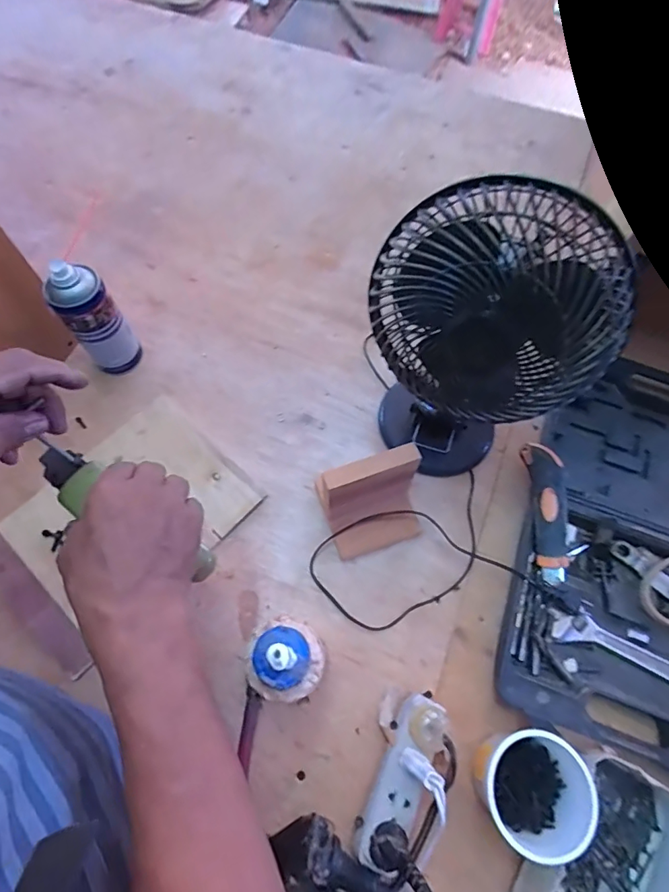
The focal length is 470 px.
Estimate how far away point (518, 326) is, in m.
0.412
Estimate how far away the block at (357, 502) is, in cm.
52.3
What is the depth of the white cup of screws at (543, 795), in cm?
44.3
